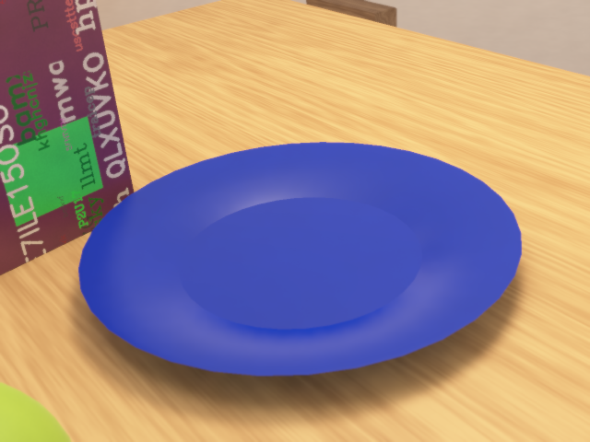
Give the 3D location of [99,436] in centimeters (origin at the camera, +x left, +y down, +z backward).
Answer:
(6.8, 7.5, -27.4)

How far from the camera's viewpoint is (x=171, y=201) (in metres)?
0.397

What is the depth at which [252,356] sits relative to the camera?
0.929 feet

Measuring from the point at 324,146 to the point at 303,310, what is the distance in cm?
13.5

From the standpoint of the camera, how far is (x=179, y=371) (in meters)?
0.301

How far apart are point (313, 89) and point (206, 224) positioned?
0.199 meters

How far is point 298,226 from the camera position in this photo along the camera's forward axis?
38.1 centimetres

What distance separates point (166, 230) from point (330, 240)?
7.9cm

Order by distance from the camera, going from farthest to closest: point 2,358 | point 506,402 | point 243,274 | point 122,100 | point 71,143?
1. point 122,100
2. point 71,143
3. point 243,274
4. point 2,358
5. point 506,402

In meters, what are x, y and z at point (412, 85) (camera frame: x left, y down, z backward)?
(-0.082, -0.095, -0.549)

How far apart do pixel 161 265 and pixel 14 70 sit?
10.7 centimetres

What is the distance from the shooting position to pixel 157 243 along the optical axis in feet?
1.208

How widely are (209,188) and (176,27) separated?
361 mm

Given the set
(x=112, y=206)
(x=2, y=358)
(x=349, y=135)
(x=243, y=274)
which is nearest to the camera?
(x=2, y=358)

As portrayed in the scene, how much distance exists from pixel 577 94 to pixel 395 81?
0.122 m

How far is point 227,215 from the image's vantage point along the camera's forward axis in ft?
1.303

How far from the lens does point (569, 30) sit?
307.6 centimetres

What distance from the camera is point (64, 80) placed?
0.364 meters

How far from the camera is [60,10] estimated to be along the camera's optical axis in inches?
13.86

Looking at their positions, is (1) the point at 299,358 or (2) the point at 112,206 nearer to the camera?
(1) the point at 299,358

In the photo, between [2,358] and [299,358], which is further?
[2,358]

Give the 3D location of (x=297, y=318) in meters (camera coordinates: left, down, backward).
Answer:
(-0.001, 0.039, -0.318)
